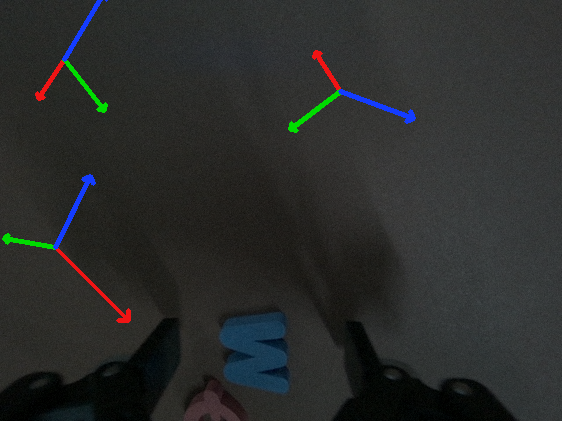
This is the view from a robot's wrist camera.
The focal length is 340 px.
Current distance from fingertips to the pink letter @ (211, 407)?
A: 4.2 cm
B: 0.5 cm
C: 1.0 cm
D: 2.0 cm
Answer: A
